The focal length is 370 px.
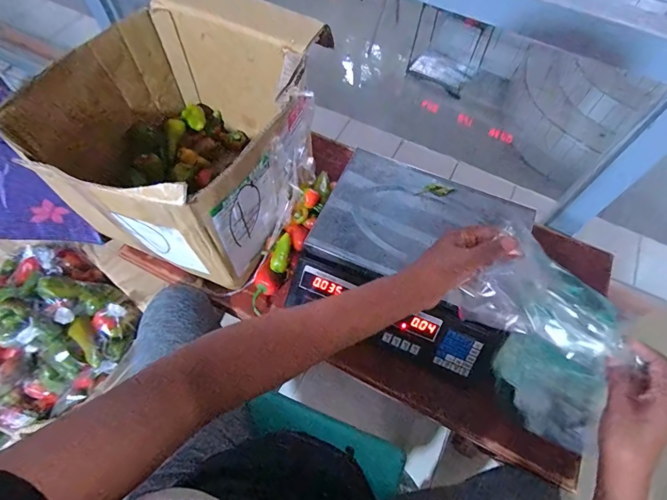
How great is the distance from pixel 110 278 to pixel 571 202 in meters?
0.924

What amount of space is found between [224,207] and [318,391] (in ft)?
2.175

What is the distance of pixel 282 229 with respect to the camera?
2.158 ft

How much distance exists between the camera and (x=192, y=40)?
67.6cm

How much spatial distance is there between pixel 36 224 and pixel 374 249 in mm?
617

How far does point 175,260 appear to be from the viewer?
611mm

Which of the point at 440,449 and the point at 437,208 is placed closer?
the point at 437,208

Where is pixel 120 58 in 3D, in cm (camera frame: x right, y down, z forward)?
(-36.0, -32.6, 65.0)

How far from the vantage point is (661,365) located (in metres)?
0.369

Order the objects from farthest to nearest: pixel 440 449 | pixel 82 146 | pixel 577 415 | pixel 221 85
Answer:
pixel 440 449 → pixel 221 85 → pixel 82 146 → pixel 577 415

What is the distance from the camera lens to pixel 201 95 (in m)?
0.779

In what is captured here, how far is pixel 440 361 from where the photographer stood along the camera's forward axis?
59.6 cm

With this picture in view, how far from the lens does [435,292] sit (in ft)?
1.272

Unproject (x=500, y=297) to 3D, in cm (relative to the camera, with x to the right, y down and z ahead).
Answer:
(18.3, 5.2, 40.2)

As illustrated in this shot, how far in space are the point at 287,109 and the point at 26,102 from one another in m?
0.358

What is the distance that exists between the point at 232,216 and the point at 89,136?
0.338 meters

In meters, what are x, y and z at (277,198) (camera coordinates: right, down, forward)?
(-0.095, -0.089, 0.647)

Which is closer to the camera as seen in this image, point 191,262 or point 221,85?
point 191,262

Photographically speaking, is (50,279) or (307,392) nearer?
(50,279)

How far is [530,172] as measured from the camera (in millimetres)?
2461

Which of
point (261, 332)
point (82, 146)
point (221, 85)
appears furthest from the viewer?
point (221, 85)

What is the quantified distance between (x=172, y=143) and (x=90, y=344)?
411 mm

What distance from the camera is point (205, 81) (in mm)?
753
